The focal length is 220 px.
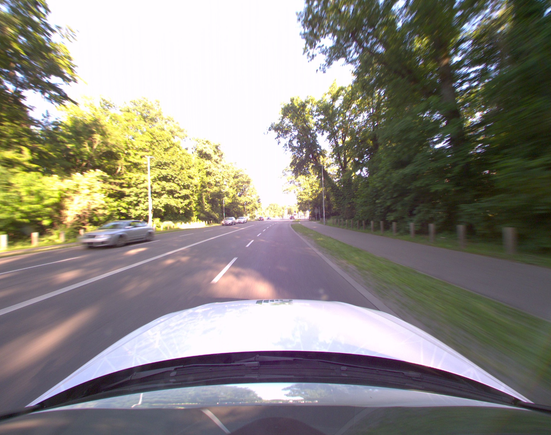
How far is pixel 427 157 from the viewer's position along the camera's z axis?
37.2ft

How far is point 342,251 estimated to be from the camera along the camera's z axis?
895 cm

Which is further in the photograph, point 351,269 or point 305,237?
point 305,237

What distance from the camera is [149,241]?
14.0 metres

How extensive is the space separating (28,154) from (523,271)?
1056 inches

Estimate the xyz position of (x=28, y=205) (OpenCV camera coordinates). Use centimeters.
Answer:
(-1982, -97, 1764)

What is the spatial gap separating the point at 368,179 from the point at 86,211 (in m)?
25.8

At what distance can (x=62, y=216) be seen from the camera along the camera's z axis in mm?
18441

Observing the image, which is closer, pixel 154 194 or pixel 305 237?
pixel 305 237

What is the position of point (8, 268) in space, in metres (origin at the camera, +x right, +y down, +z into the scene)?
(-8.16, 1.54, 6.73)

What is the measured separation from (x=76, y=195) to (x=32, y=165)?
3.63 metres

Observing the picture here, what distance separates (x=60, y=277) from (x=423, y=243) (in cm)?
1310

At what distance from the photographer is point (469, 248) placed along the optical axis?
8260mm

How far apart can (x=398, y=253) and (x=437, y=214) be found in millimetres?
4925

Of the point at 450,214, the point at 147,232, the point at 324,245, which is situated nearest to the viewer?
the point at 324,245

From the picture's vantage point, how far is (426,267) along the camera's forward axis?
617cm

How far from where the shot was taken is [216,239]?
14675mm

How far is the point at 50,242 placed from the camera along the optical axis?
1619 centimetres

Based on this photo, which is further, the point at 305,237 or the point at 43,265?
the point at 305,237

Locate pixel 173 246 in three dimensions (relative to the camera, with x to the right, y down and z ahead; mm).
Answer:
(-5259, 1447, 11483)

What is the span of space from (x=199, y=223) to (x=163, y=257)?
38.8 meters

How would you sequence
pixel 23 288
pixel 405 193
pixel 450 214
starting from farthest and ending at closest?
1. pixel 405 193
2. pixel 450 214
3. pixel 23 288

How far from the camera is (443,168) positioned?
1114cm
